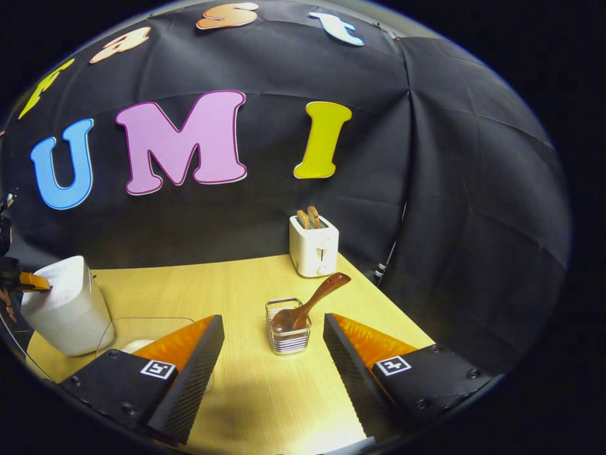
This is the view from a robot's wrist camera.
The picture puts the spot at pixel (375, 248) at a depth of 0.832 m.
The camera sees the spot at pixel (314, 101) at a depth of 0.508 m.
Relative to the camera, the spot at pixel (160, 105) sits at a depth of 0.326 m.
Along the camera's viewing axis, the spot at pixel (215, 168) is 0.497 m out.
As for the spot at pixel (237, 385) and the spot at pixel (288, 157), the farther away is the spot at pixel (288, 157).
